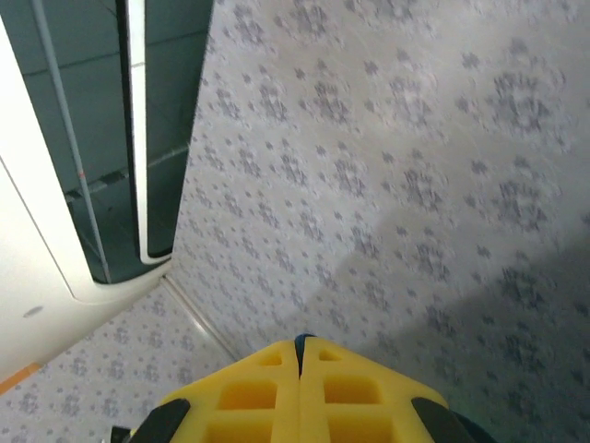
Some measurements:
Between the spot at pixel (302, 277) and the spot at pixel (342, 62), the one closer to the camera is the spot at pixel (342, 62).
From the camera's viewpoint, the farther of the spot at pixel (219, 214) and the spot at pixel (514, 108) is the spot at pixel (219, 214).
Between the spot at pixel (368, 43) and the spot at pixel (273, 283), the greater distance from the camera belongs to the spot at pixel (273, 283).
The spot at pixel (188, 184) has a depth from the camera of 68.3 cm.
The segment joining the spot at pixel (342, 62) and the spot at pixel (219, 214) has a length of 39.7 cm.
